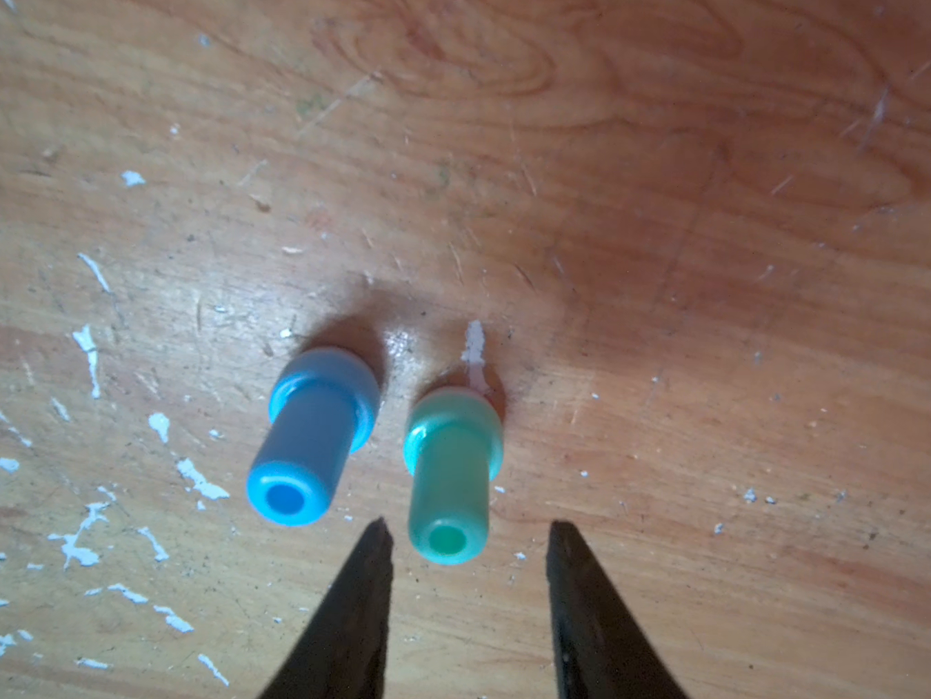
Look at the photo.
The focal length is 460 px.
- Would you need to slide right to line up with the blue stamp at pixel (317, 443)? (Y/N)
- N.
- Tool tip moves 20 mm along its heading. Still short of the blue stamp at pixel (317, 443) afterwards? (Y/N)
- N.
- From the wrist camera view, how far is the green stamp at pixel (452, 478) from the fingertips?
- 1.4 cm.
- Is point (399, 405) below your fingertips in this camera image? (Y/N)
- N.
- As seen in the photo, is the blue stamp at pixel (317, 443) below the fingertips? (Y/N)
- N.
